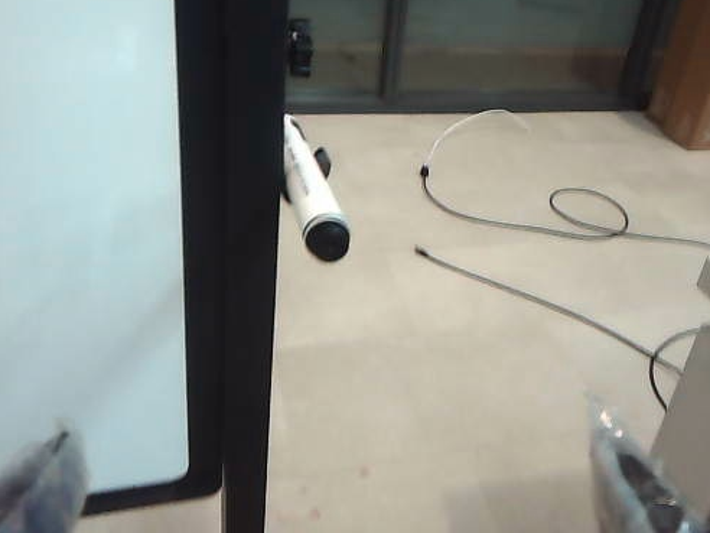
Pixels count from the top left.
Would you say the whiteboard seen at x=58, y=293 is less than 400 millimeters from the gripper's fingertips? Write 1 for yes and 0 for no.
1
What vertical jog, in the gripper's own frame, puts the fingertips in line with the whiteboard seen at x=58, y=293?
down by 92 millimeters
